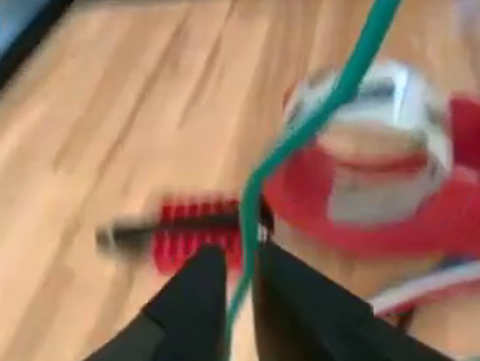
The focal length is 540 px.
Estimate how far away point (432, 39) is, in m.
0.413
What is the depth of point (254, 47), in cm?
45.9
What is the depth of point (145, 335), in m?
0.067
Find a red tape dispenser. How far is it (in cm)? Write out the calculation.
Position in the image: (394, 198)
Opposite edges: (391, 255), (468, 98)
Size in pixels = sqrt((468 - 391)^2 + (255 - 98)^2) = 175 px
Real size: about 8.3 cm
Depth = focal length * real size / size in pixels = 540 * 8.3 / 175 = 25.6 cm
